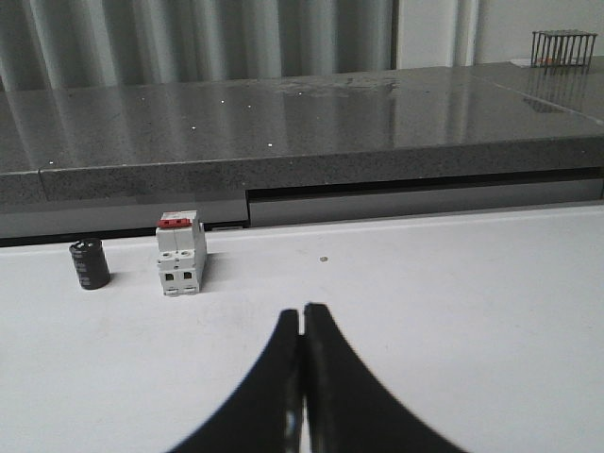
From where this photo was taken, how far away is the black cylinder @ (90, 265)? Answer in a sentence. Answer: The black cylinder @ (90, 265) appears at a camera distance of 18.6 in.
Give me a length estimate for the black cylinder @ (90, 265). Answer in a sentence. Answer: The real-world length of the black cylinder @ (90, 265) comes to approximately 2.1 in.
